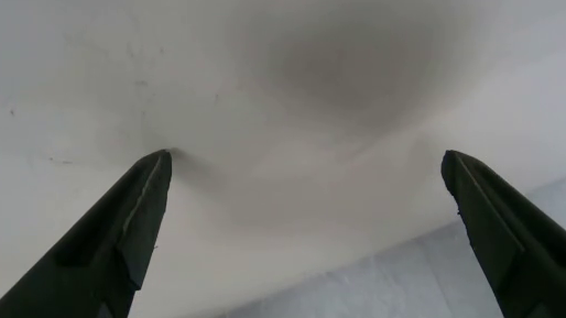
Give me the range from the camera to the surface at <464, 264>.
A. 60 cm
B. 41 cm
A.

Measure the surface at <464, 264> to the surface at <457, 307>, straight line.
A. 2 cm
B. 4 cm
C. 7 cm
C.

Estimate the camera's range to the surface at <556, 211>.
A. 111 cm
B. 53 cm
B.

Give the depth of the surface at <476, 309> relative to the camera.
A. 117 cm
B. 59 cm
B.

In this picture, how far from the camera is the surface at <459, 272>?
A. 22 cm
B. 37 cm
C. 61 cm
D. 100 cm
C.

How far does the surface at <389, 311> lie from the point of view of this shot?
A. 36 cm
B. 19 cm
C. 68 cm
D. 127 cm
C.

